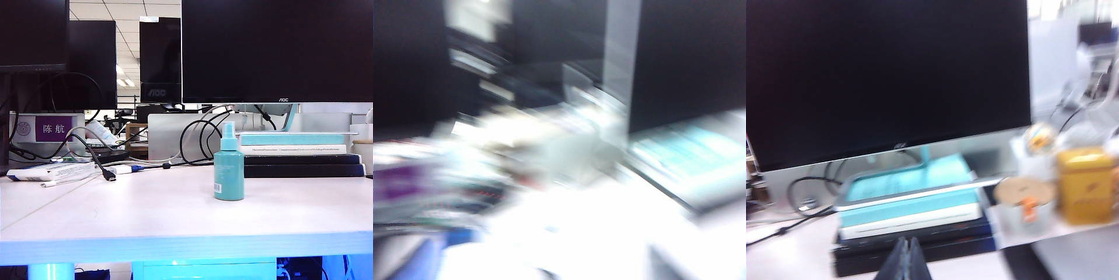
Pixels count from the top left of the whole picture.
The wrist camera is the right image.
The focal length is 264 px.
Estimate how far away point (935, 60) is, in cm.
46.9
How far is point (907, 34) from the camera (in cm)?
45.2
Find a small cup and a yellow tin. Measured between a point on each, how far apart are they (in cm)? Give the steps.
Small cup: at (1025, 201), depth ≈ 44.8 cm
Yellow tin: at (1085, 185), depth ≈ 46.7 cm
Gap in the image plane ≈ 11.5 cm
Depth gap = 46.7 - 44.8 = 1.9 cm
Distance = sqrt(gap in the image plane^2 + depth gap^2) = sqrt(11.5^2 + 1.9^2) = 11.7 cm
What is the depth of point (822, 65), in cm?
45.1
